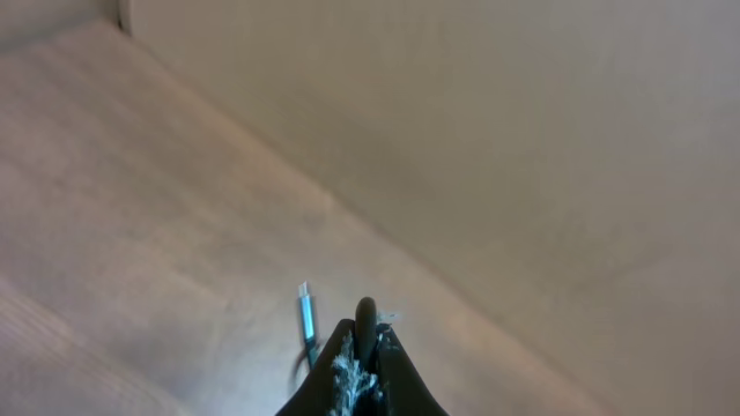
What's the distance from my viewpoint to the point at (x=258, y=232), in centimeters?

It's roughly 57.1 cm from the lens.

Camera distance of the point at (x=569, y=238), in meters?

Around 0.514 m.

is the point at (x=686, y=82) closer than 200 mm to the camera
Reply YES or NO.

NO

